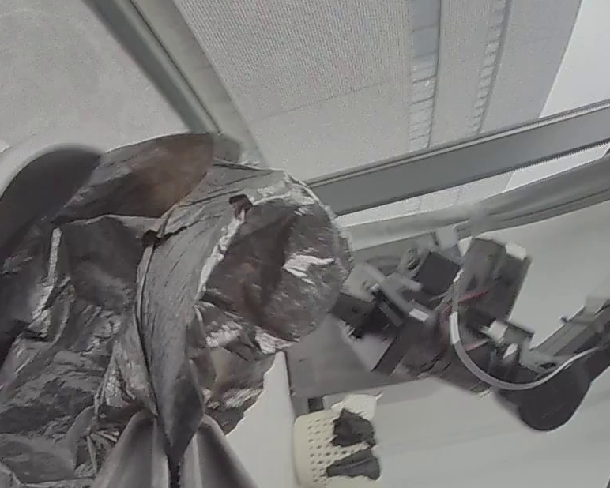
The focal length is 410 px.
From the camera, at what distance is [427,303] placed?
323 mm

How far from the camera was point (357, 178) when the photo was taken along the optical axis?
1778 mm

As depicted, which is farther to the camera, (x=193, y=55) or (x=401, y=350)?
(x=193, y=55)

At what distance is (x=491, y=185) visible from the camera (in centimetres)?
204.1

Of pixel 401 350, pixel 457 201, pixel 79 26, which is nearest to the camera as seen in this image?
pixel 401 350

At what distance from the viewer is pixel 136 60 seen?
2.861 ft

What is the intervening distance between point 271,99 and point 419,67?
0.476m

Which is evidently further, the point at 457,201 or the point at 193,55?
the point at 457,201

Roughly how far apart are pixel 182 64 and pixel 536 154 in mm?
1507

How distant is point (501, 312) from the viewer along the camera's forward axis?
0.342m

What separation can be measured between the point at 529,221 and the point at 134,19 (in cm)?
198.2

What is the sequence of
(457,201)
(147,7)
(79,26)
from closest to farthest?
(79,26)
(147,7)
(457,201)

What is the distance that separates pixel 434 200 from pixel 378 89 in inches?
35.18

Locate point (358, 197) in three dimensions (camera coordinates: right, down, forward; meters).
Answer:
(0.229, -0.192, 1.786)

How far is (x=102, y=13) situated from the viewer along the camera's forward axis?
0.724 meters

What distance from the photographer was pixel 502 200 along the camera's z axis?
2.005 meters

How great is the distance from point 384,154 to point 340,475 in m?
1.247

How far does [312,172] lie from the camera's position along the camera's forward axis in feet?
5.674

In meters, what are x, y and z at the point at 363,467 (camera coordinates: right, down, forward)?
(0.256, 0.827, 1.494)

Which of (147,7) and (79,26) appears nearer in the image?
(79,26)

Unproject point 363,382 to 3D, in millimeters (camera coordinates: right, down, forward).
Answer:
(281, 617, 1876)

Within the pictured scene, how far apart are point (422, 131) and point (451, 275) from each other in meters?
1.394

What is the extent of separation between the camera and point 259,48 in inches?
40.66
